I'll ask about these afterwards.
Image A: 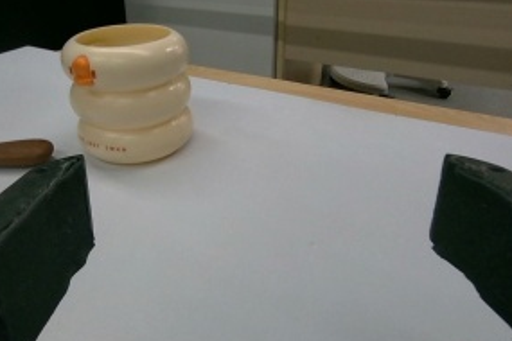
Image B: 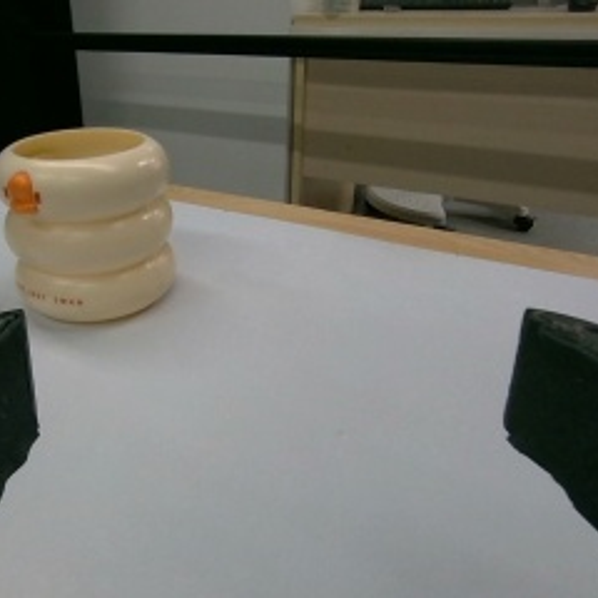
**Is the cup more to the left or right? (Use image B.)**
left

